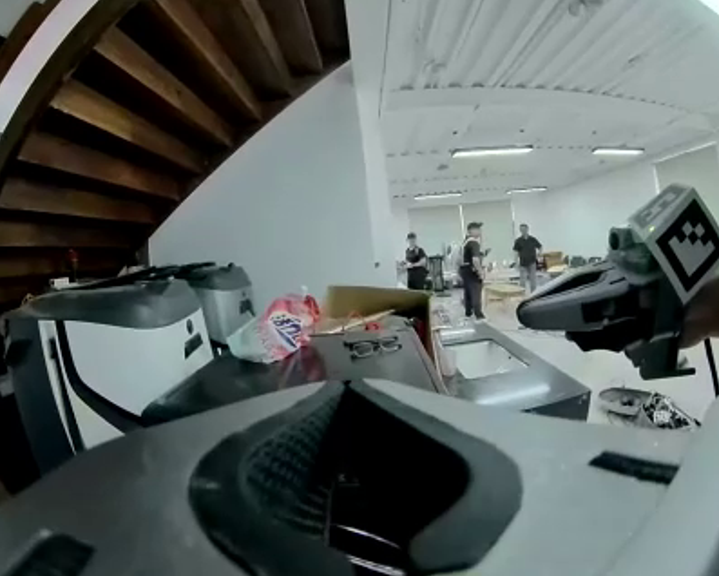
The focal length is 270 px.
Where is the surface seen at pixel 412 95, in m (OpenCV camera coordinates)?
(0.525, -1.802, 2.189)

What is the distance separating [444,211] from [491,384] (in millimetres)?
4627

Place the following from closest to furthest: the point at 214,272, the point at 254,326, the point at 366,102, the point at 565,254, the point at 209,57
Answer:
the point at 254,326 < the point at 209,57 < the point at 214,272 < the point at 366,102 < the point at 565,254

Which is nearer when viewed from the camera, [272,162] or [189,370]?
[189,370]

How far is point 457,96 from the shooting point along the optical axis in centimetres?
219.5

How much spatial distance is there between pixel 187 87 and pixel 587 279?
171.4 cm

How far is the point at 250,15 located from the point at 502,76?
231.6 cm

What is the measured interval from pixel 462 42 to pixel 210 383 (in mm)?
2525

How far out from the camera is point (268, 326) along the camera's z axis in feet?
2.39

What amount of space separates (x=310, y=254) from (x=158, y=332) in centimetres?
123.2

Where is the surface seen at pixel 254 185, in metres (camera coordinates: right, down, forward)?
(-0.723, -0.696, 1.714)

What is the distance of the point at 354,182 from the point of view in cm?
177.5

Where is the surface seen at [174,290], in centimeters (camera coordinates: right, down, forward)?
(-60.4, 2.3, 79.4)

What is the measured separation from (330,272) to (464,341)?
955mm

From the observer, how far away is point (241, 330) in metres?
0.72

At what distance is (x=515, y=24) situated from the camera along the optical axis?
1.28m

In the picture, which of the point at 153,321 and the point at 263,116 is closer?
the point at 153,321

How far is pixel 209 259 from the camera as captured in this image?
1797 mm

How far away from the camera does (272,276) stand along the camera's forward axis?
1.83 meters

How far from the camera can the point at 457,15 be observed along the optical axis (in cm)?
123.4

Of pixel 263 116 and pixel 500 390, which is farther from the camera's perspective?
pixel 263 116

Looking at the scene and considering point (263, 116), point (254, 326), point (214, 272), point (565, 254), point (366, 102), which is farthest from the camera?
point (565, 254)

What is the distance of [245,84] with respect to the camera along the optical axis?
50.80 inches
